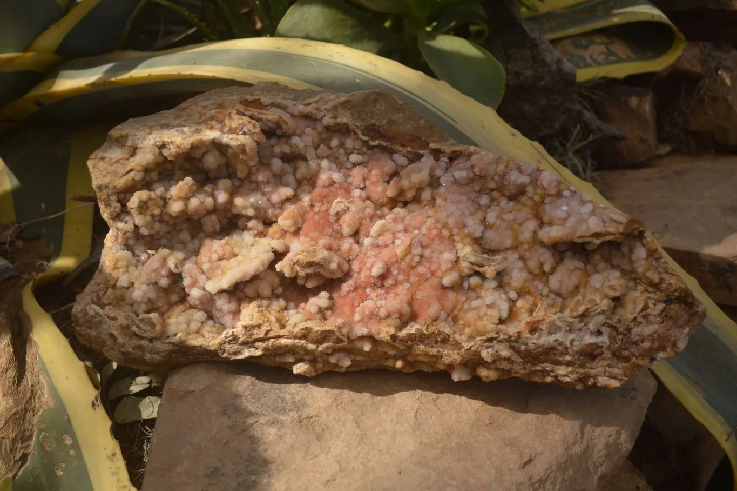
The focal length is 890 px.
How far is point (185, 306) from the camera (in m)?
0.327
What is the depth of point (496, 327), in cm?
31.1
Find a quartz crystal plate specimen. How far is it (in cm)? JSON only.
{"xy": [365, 251], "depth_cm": 32.6}
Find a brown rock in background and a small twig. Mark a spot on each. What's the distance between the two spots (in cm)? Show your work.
Brown rock in background: at (631, 123), depth ≈ 50.8 cm
Small twig: at (55, 214), depth ≈ 39.8 cm
Gap across the image ≈ 29.4 cm
Depth gap = 50.8 − 39.8 = 11.0 cm
Straight-line distance = √(gap across the image² + depth gap²) = √(29.4² + 11.0²) = 31.4 cm
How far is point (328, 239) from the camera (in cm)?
32.7
